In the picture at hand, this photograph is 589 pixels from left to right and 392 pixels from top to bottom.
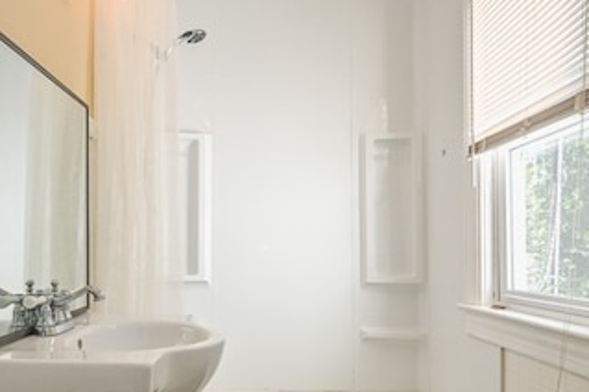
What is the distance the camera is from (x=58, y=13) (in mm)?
1514

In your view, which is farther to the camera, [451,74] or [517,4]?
[451,74]

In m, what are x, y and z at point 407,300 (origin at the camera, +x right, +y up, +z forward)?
(0.56, -0.55, 2.40)

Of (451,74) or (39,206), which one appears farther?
(451,74)

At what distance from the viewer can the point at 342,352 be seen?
2.33m

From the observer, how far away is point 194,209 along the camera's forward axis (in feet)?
7.66

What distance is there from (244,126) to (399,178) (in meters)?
0.83

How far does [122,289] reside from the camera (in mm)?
1661

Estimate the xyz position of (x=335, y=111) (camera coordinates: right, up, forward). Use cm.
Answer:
(19, 41, 249)

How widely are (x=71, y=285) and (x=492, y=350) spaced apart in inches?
59.2

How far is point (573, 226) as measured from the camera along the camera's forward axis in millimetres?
1395

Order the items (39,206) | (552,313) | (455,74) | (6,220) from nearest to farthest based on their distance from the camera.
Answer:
(6,220) → (39,206) → (552,313) → (455,74)

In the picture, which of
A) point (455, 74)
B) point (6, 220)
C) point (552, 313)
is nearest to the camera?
point (6, 220)

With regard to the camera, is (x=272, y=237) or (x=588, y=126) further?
(x=272, y=237)

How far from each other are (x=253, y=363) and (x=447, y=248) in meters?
1.08

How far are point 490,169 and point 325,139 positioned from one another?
843mm

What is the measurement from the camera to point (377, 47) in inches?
99.9

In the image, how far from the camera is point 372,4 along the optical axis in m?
2.56

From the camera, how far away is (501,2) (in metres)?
1.80

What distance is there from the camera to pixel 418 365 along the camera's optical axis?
7.71 ft

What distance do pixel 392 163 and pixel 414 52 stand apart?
57 cm

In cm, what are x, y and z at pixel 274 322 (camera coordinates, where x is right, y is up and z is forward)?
(-11, -66, 232)

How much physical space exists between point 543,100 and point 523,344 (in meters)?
0.75
